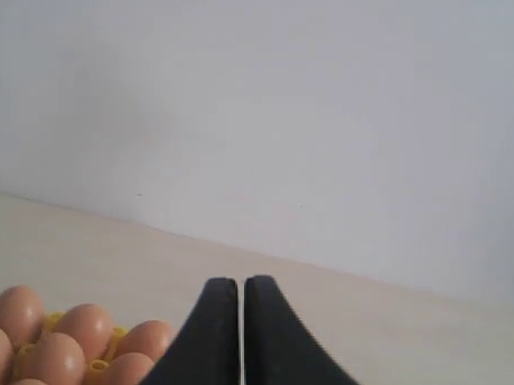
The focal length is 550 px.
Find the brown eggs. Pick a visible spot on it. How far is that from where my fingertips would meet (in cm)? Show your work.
Where the fingertips would meet: pixel (240, 320), depth: about 12.0 cm
Brown eggs: pixel (50, 364), depth: about 34.8 cm
Ahead = object depth - fingertip depth = 34.8 - 12.0 = 22.8 cm
Right of the fingertips: about -11.6 cm
Down from the fingertips: about 9.1 cm
Straight-line distance = sqrt(ahead^2 + right^2 + down^2) = sqrt(22.8^2 + (-11.6)^2 + 9.1^2) = 27.2 cm
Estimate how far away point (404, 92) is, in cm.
64.6
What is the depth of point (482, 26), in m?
0.617
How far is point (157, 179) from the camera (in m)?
0.705
